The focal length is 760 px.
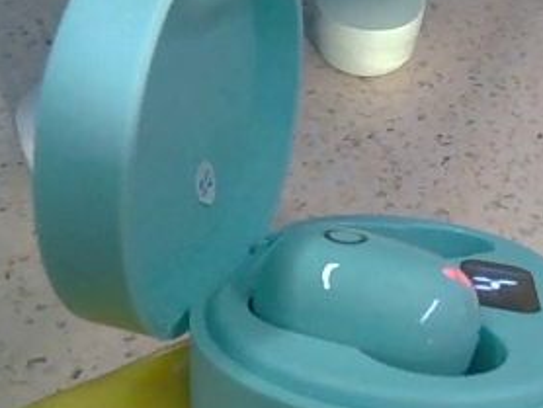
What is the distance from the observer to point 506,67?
0.283 m

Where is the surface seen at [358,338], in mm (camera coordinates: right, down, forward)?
(7, 11, 64)

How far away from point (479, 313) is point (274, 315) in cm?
1.8

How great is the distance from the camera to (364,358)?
0.205 feet

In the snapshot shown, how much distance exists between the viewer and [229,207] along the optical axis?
98mm

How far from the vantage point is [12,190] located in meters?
0.242

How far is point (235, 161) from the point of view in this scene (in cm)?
9.9

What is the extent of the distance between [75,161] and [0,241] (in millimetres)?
181

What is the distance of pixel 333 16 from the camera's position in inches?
10.41

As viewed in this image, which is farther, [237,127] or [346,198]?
[346,198]

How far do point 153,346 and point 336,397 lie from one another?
15.2 cm

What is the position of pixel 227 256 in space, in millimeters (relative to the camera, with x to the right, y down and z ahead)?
(-5, 6, 94)

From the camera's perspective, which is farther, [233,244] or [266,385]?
[233,244]

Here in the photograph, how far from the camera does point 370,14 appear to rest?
0.863 ft

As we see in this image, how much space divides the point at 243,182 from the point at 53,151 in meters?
0.044

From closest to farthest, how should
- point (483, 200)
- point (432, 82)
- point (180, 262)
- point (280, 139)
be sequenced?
1. point (180, 262)
2. point (280, 139)
3. point (483, 200)
4. point (432, 82)

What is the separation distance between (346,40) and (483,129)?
0.058 m

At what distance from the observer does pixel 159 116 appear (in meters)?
0.081

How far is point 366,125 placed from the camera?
26.1cm

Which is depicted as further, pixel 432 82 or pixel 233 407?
pixel 432 82

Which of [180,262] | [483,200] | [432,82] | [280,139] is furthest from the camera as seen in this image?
[432,82]

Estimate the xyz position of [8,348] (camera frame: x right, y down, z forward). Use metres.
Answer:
(-0.064, 0.035, 0.206)
